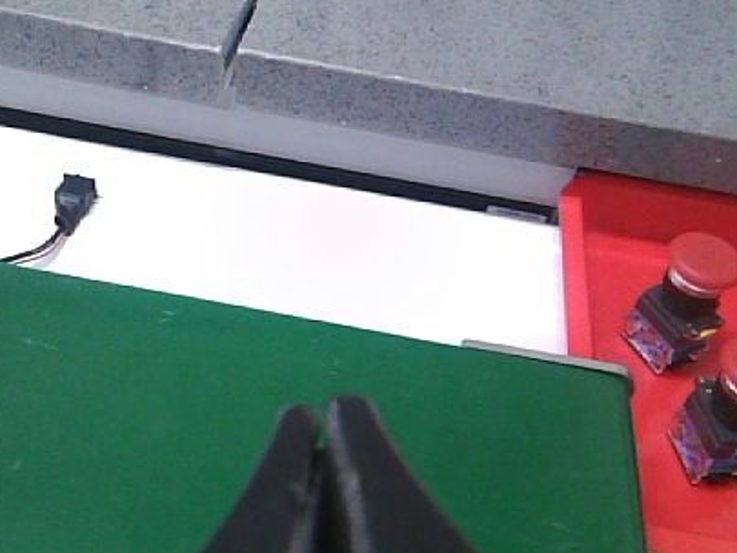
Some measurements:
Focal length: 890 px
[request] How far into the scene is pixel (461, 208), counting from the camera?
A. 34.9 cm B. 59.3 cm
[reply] B. 59.3 cm
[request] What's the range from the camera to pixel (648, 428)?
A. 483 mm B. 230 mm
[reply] A. 483 mm
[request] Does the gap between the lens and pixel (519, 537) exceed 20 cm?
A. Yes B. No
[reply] A. Yes
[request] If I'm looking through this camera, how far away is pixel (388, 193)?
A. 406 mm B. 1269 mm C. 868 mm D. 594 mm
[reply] D. 594 mm
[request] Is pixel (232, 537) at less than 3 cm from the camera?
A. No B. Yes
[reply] A. No
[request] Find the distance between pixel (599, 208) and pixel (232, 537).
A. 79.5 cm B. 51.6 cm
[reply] B. 51.6 cm
